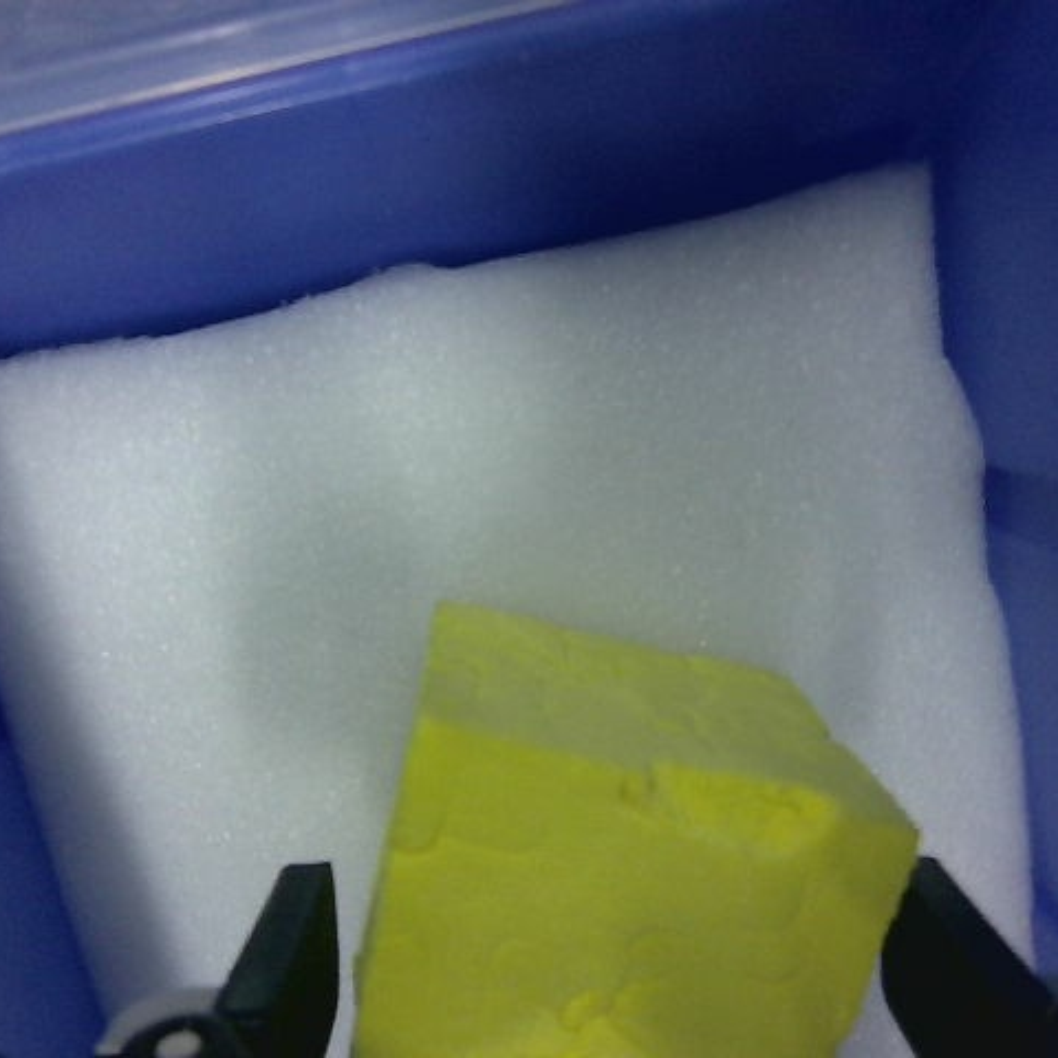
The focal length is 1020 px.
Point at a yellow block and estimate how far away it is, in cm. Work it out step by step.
Pixel: (629, 860)
Edges: (390, 826), (885, 933)
Size in pixels = √((885 - 390)² + (933 - 826)²) = 506 px
Physical size ≈ 6.0 cm
Distance from the camera = focal length · physical size / size in pixels = 1020 · 6.0 / 506 = 12.1 cm
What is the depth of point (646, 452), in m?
0.172
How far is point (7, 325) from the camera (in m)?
0.161
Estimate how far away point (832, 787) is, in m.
0.125
